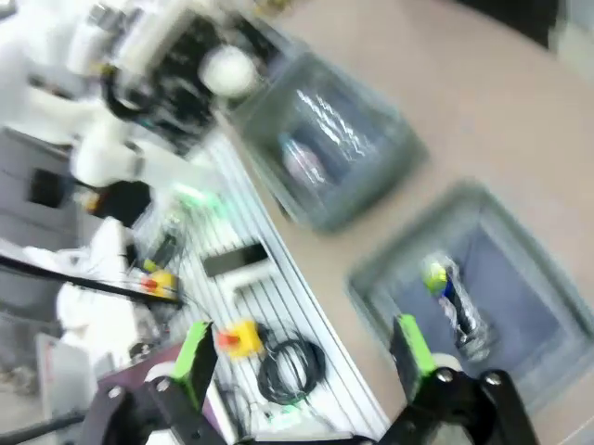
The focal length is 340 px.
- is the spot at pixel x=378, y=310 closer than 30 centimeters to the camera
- no
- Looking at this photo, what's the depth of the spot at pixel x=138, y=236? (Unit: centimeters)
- around 112.9 centimeters
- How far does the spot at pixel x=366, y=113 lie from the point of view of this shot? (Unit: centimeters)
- around 53.7 centimeters
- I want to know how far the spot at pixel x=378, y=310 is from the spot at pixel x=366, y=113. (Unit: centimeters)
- around 32.2 centimeters
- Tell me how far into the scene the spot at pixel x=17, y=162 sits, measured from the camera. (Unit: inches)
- around 127.0 inches
